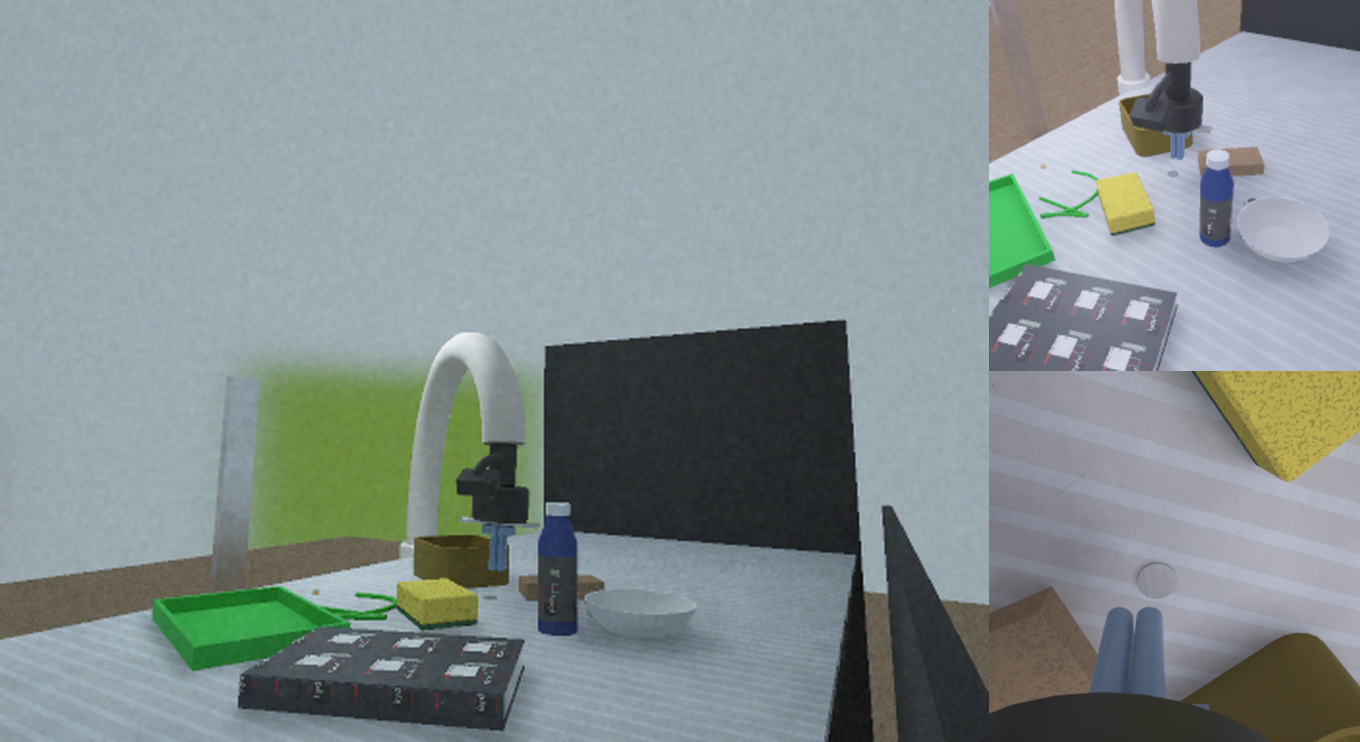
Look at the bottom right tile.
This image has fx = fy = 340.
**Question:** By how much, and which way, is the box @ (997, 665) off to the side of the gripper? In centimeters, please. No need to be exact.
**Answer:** Lining my fingers up with the box @ (997, 665) takes a sideways move of 7 centimeters to the left.

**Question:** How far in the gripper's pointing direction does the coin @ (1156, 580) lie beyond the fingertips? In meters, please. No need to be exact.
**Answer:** In the gripper's forward direction, the gap from the tips to the coin @ (1156, 580) measures 0.04 meters.

